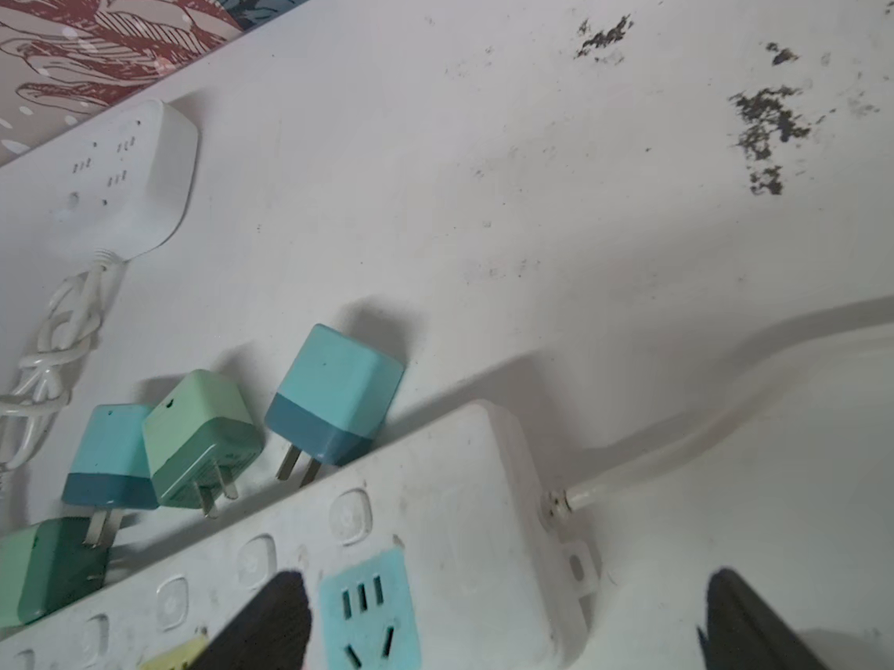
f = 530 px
Tap the white power strip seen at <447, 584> on its right side, camera view. Does the white power strip end up closer or farther, relative to the teal plug seen at <108, 483>?
closer

If the green plug seen at <202, 437> tows the white power strip behind it, which way is the pair heading in the image, right or left?
left

If this picture were rotated 90 degrees clockwise, which of the green plug seen at <202, 437> or the white power strip would be further left?
the white power strip

If the photo is cropped starting at the lower edge, would the green plug seen at <202, 437> be removed before the white power strip?
no

